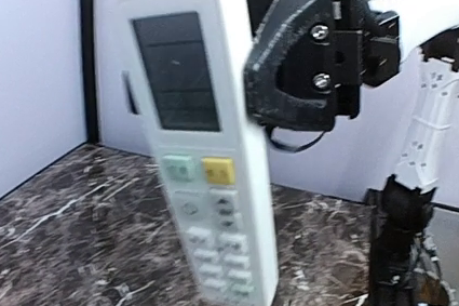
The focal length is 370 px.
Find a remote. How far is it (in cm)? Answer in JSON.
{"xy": [181, 24], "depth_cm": 9.5}
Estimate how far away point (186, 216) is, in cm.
13.9
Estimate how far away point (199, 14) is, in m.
0.092
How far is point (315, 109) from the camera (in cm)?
15.9
